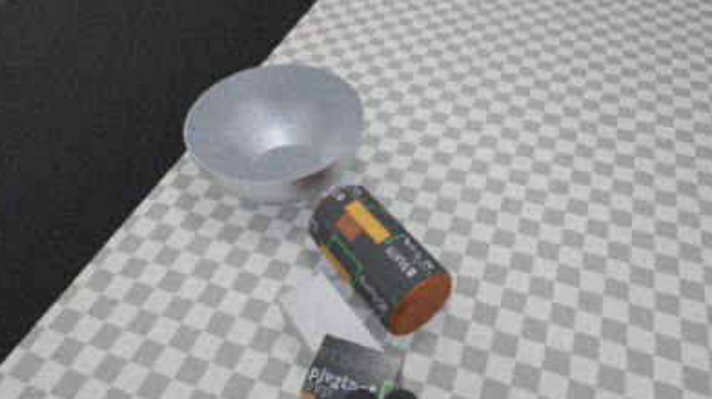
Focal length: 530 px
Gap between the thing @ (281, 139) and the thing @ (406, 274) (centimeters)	1.6
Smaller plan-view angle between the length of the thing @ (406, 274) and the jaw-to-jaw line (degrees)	52
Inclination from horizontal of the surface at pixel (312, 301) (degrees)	0
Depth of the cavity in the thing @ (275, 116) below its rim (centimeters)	7.5
